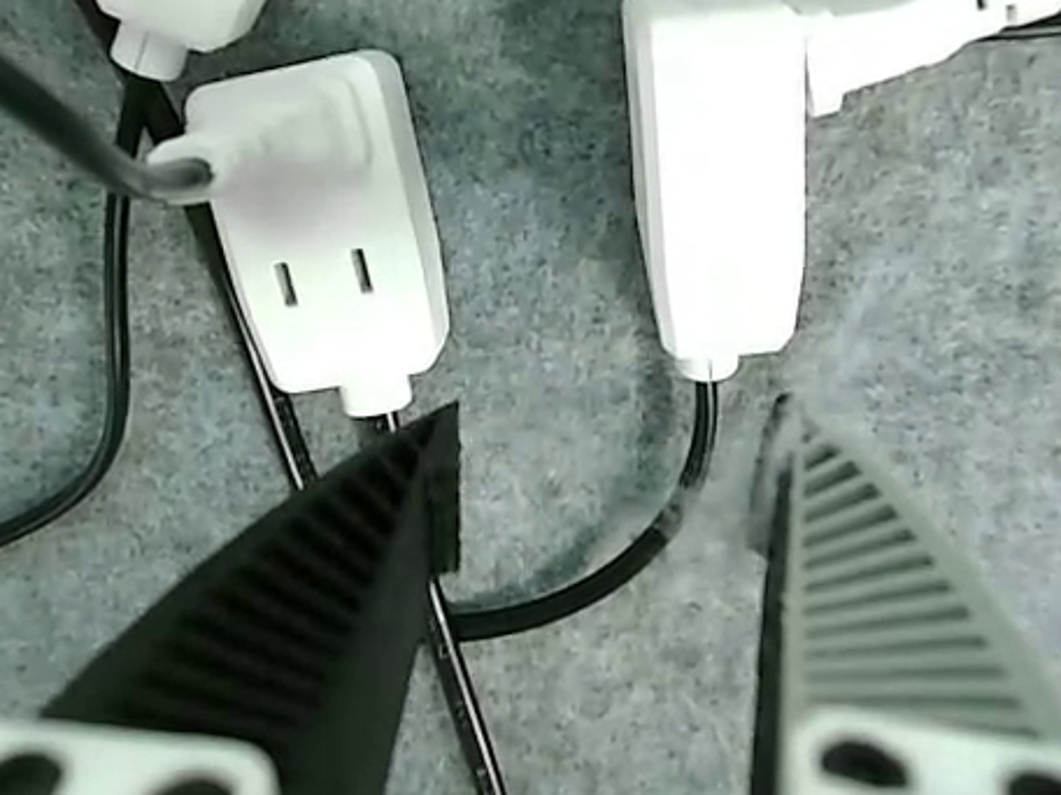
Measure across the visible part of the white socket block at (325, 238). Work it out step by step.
True size: about 5.7 cm
Edges: (287, 68), (366, 417)
Apparent size = sqrt((366 - 287)^2 + (417 - 68)^2) = 358 px
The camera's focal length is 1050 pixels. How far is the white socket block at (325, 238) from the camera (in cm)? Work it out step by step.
Distance from the camera = focal length * true size / apparent size = 1050 * 5.7 / 358 = 16.7 cm
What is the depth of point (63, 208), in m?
0.177
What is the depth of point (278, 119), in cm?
13.1
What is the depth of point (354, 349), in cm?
16.0
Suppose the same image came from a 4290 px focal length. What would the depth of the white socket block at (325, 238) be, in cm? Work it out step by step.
Distance from the camera = focal length * true size / apparent size = 4290 * 5.7 / 358 = 68.3 cm
